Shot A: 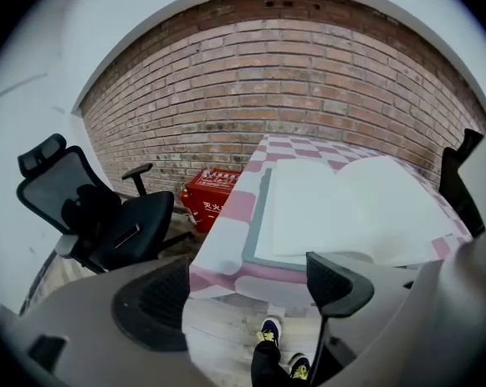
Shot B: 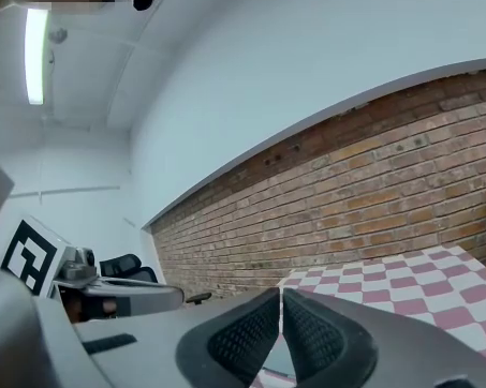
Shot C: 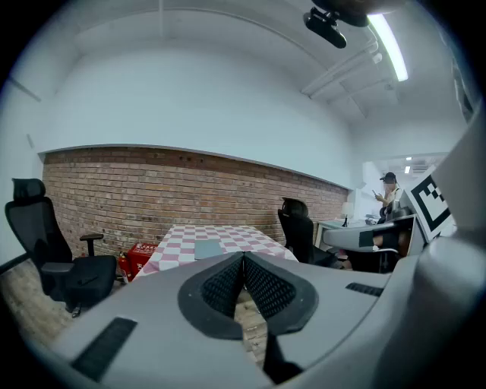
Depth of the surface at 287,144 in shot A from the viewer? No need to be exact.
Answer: 17in
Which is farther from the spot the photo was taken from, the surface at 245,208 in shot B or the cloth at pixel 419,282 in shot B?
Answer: the surface at 245,208 in shot B
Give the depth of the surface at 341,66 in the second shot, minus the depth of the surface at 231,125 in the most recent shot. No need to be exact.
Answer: -19in
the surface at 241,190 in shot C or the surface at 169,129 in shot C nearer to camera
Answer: the surface at 169,129 in shot C
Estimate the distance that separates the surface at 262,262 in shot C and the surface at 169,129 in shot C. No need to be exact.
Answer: 44in
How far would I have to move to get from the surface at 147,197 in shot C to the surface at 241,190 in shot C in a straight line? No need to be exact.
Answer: 36in
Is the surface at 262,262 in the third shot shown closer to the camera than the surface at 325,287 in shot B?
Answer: yep
